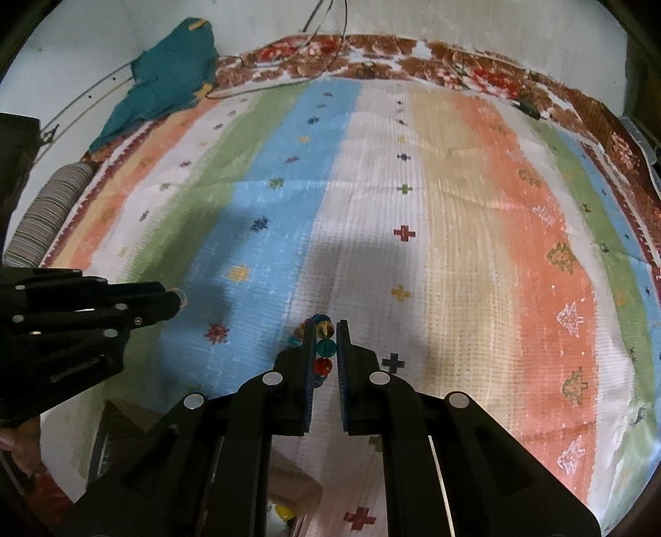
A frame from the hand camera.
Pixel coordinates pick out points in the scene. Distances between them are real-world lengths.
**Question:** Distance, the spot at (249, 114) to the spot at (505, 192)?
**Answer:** 45.7 centimetres.

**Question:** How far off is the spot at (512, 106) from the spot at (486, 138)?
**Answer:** 28.5 centimetres.

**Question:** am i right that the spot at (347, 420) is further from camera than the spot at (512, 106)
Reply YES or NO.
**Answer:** NO.

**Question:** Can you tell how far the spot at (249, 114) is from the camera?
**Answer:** 41.1 centimetres.

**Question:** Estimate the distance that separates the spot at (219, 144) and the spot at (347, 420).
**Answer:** 43.0 centimetres.

